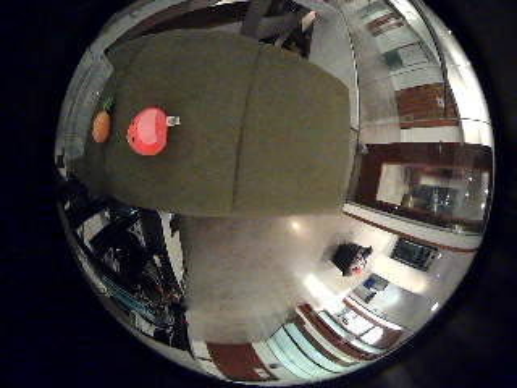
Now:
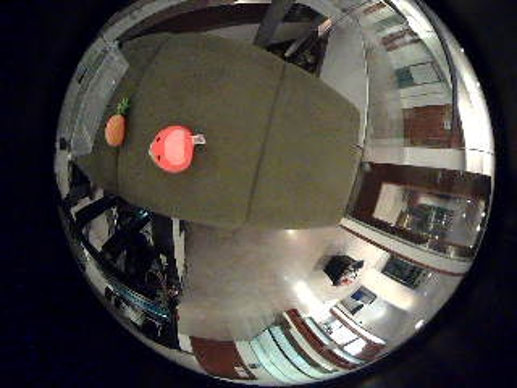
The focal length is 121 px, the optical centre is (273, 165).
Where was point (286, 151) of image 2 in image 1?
[269, 127]
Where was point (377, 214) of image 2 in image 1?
[380, 196]
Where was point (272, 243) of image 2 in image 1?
[274, 236]
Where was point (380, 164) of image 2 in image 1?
[377, 144]
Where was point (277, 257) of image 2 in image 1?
[280, 251]
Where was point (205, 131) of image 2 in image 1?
[181, 113]
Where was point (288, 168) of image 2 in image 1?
[273, 146]
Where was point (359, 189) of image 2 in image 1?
[358, 173]
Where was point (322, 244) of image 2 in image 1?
[326, 234]
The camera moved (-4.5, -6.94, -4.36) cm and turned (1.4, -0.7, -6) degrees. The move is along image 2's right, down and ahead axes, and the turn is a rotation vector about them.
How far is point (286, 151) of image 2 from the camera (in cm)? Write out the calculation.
Same point in image 1: (269, 127)
Lens distortion: small
Corrected for the turn = (269, 127) rotated by (-1.4, 0.7, 6) degrees = (274, 130)
Shift in y = 130 - 151 = -21 px
Pixels from centre = 130 - 165 = -35 px
Depth = (focal length * move down - pixels from centre * move ahead) / shift = (121 * (-6.94) - (-35) * (-4.36)) / (-21) = (-839.74 - 152.6) / (-21) = -992.34 / (-21) = 47.3 cm
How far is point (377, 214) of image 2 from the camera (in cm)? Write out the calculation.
Same point in image 1: (380, 196)
Lens distortion: too large to triangulate
Estimated depth ≈ 110.3 cm
